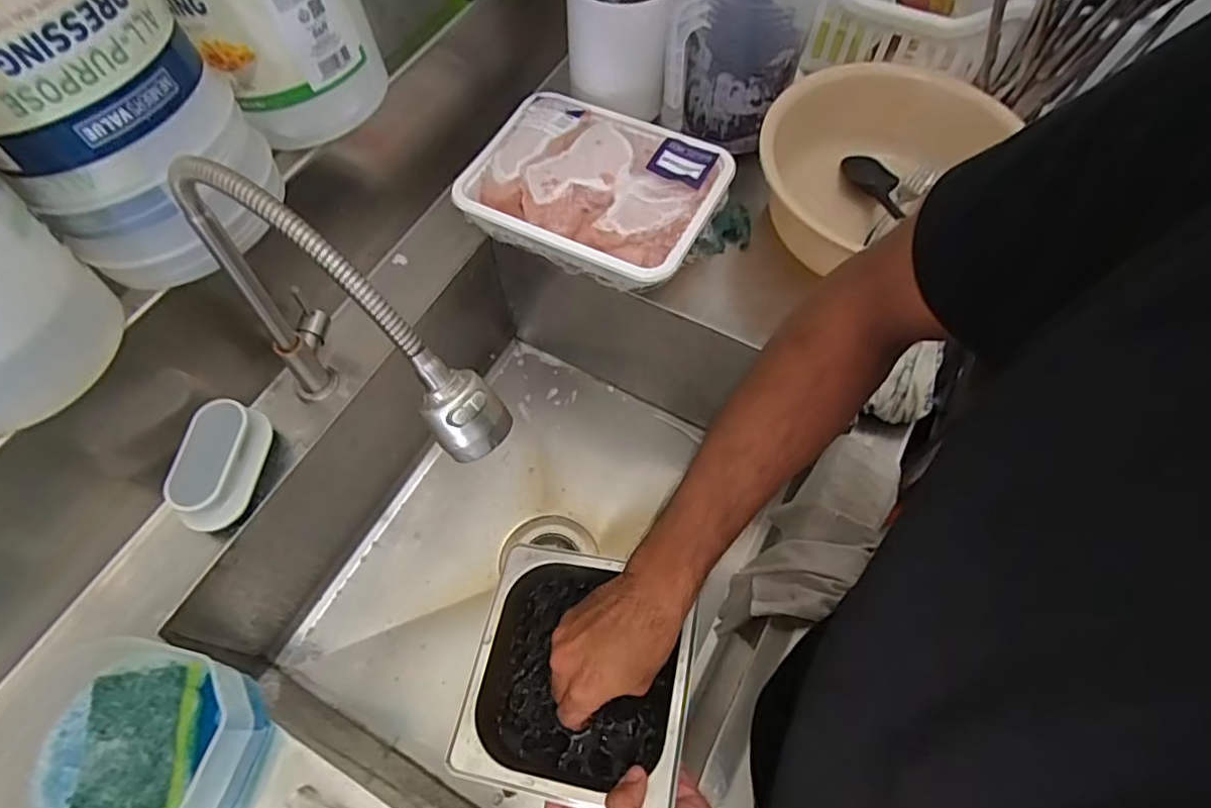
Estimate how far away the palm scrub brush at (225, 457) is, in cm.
55.8
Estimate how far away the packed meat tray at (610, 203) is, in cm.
68.1
